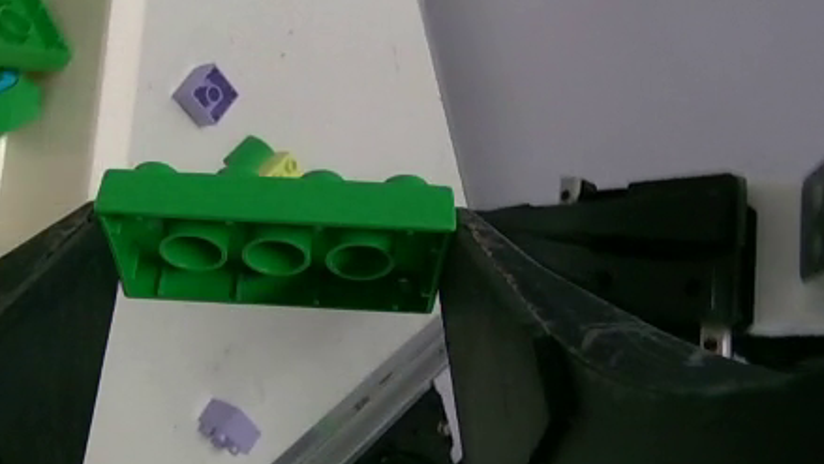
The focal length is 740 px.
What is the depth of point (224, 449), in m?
0.553
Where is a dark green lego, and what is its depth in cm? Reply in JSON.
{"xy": [8, 23], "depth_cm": 25.7}
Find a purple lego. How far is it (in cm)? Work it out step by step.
Pixel: (226, 423)
Opposite edges: (203, 412), (253, 445)
Span in the image = √((253 − 203)² + (445 − 412)²) = 60 px
True span ≈ 4.3 cm
Distance = focal length × true span ÷ span in the image = 740 × 4.3 ÷ 60 = 53.0 cm
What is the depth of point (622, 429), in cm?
6.1
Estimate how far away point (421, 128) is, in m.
0.728
